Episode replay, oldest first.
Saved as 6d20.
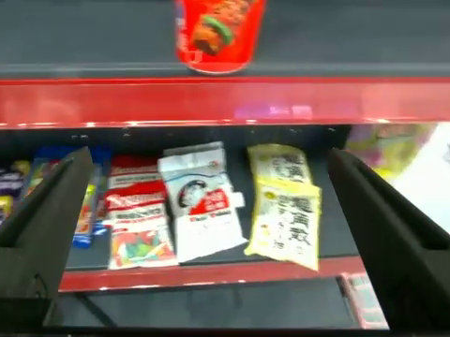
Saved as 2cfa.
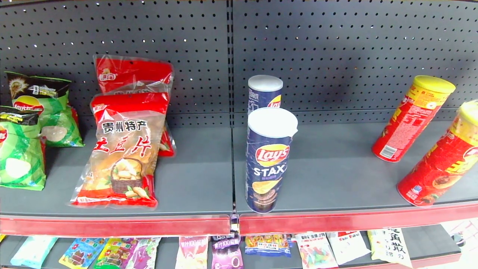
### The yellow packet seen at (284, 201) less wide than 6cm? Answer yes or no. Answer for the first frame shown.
no

